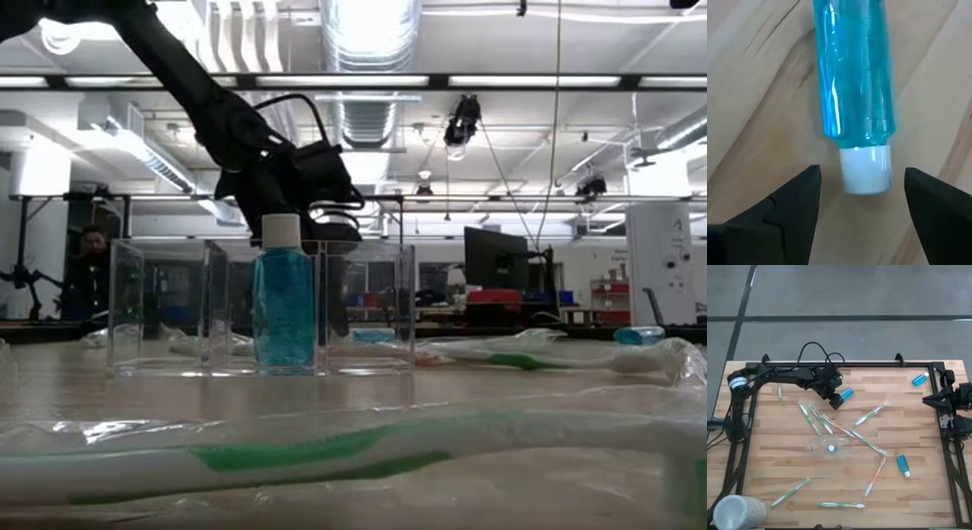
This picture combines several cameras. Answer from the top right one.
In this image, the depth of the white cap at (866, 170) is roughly 10.2 centimetres.
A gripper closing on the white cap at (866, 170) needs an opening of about 2.2 centimetres.
